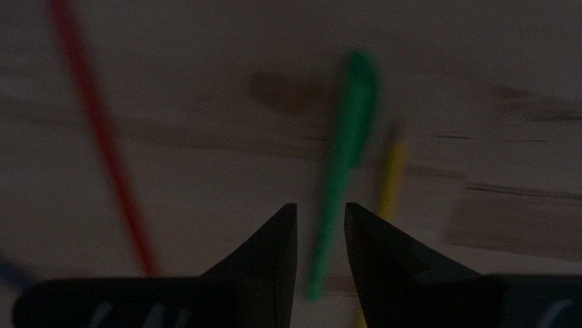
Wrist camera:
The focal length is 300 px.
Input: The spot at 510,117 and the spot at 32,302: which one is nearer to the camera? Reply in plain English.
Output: The spot at 510,117 and the spot at 32,302 differ in depth, and the closer of them is the spot at 32,302.
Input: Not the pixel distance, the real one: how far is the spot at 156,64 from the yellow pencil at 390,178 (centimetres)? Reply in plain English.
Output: Measured in 3D, the distance from the spot at 156,64 to the yellow pencil at 390,178 is 11.8 cm.
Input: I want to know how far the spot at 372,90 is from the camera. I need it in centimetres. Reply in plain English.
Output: The z-distance from the camera to the spot at 372,90 is 12.9 cm.
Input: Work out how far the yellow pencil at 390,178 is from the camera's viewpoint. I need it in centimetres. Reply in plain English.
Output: The yellow pencil at 390,178 appears at a camera distance of 14.6 cm.
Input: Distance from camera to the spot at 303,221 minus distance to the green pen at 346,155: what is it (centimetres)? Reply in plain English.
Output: Behind the green pen at 346,155, at a greater camera distance, sits the spot at 303,221, by 2.3 cm.
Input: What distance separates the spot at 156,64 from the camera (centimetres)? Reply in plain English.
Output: Looking through the camera, the spot at 156,64 is about 12.5 cm away.
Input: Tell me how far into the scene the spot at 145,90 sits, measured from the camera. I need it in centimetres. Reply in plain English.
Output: The distance from the camera to the spot at 145,90 is 12.9 cm.
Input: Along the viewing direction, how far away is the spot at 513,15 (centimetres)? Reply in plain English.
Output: The spot at 513,15 sits 12.3 cm from the camera.
